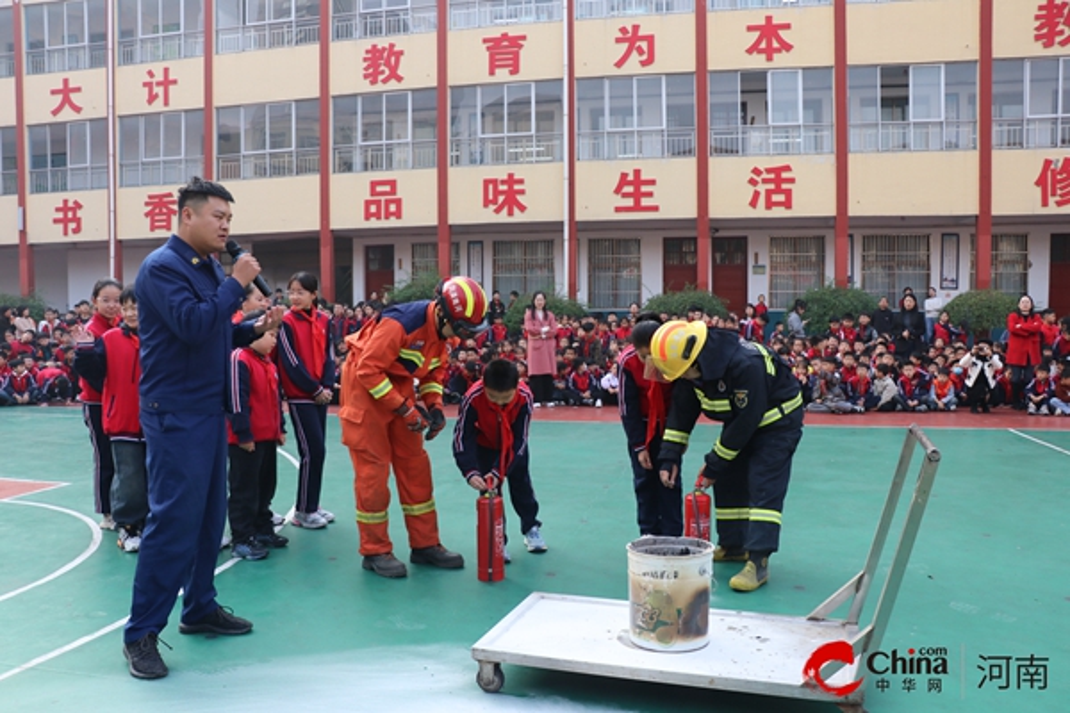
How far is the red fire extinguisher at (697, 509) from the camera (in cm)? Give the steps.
Edges: (699, 485), (698, 538)
Actual size ≈ 32.2 cm
Size in the image = √((699 - 698)² + (538 - 485)²) = 53 px
Focal length ≈ 910 px
Depth = focal length · actual size / size in the image = 910 · 32.2 / 53 = 552.9 cm
